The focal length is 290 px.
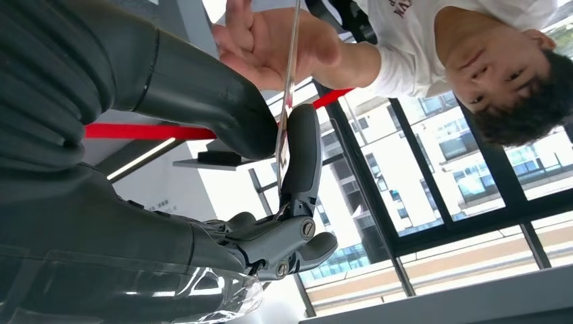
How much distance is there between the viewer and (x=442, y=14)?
0.631 metres

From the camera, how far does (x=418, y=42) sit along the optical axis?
679 mm

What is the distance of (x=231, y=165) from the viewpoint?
3.517 ft

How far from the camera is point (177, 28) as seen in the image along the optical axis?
4.318 feet

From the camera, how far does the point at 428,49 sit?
26.51 inches
